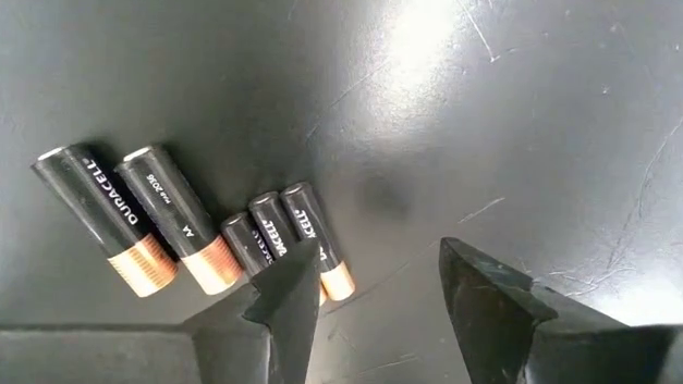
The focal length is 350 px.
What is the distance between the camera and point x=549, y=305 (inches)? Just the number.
2.6
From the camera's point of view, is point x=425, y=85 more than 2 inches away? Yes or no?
yes
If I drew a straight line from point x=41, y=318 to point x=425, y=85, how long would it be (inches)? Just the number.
6.2
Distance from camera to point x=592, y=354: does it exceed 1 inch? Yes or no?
yes
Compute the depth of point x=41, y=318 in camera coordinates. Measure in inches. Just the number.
4.9
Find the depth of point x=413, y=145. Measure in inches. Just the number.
4.8
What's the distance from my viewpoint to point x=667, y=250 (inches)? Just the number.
6.0
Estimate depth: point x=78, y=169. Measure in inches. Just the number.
4.0
